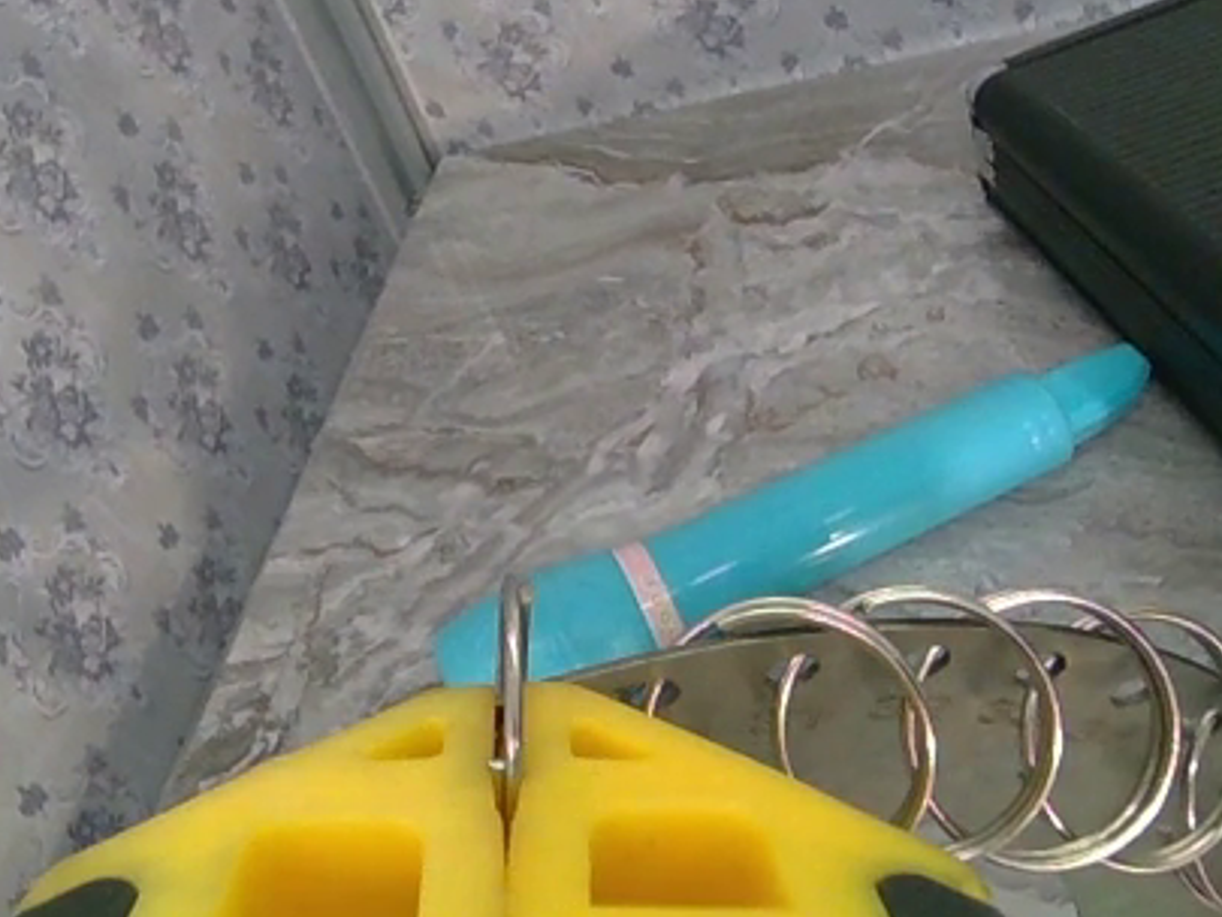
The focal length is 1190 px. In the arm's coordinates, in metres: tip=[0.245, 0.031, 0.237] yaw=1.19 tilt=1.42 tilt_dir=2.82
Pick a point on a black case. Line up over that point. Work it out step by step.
Black case: pixel (1214, 155)
Spot straight below the gripper: below the picture
Error right in the picture ≈ 0.176 m
Error up in the picture ≈ 0.265 m
Picture right, in the arm's axes = (cos(yaw), sin(yaw)) = (cos(1.19), sin(1.19)) = (0.372, 0.928)
Picture up, in the arm's axes = (-sin(yaw), cos(yaw)) = (-0.928, 0.372)
Move = error right × picture right + error up × picture up = 0.176 × (0.372, 0.928) + 0.265 × (-0.928, 0.372) = (-0.180, 0.262) m
Goal = tip + move = (0.245, 0.031) + (-0.180, 0.262) = (0.065, 0.293) m
Distance to move = √((-0.180)² + 0.262²) = 0.318 m
Lined up before the move (within 0.02 m)? 0.318 ≥ 0.02, so no
